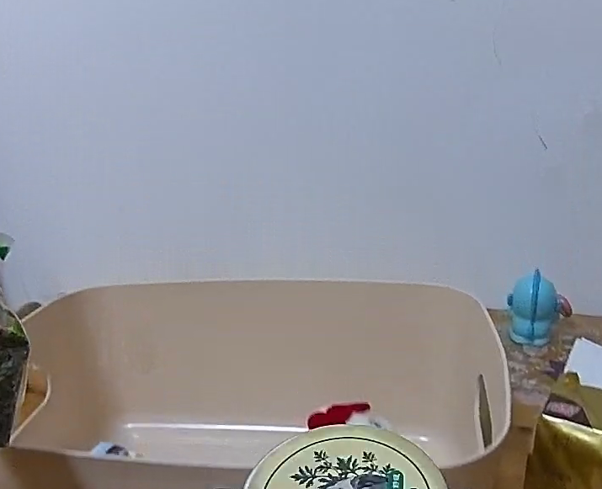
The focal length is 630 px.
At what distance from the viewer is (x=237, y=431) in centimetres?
44.6

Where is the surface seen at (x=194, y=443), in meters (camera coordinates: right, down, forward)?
(-0.080, 0.143, 0.438)

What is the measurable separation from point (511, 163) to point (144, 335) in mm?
396

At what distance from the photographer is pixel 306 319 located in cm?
42.6

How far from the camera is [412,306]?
1.337 feet

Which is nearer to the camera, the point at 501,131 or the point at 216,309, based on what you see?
the point at 216,309

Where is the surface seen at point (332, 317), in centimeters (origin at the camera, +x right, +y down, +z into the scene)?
(2.1, 4.9, 42.2)

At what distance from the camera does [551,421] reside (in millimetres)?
337

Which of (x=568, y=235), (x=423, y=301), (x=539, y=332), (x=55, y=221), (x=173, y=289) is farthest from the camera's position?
(x=55, y=221)

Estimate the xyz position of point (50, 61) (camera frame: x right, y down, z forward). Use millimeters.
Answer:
(-303, -233, 705)

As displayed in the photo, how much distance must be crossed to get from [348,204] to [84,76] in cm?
34.7

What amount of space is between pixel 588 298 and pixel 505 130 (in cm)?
20.2

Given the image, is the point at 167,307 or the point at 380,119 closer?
the point at 167,307

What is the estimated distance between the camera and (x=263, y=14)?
0.633 metres

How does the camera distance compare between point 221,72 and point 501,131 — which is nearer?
point 501,131

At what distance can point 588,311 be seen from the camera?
633mm

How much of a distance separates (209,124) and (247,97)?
54 mm

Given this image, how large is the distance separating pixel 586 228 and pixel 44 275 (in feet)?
2.193

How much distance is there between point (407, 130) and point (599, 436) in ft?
1.277

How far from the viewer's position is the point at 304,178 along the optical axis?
67.3cm

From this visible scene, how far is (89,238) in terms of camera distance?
2.497 ft

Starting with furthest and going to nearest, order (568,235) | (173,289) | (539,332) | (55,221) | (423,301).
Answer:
(55,221), (568,235), (539,332), (173,289), (423,301)

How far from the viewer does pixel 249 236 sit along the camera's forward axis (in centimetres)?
70.8
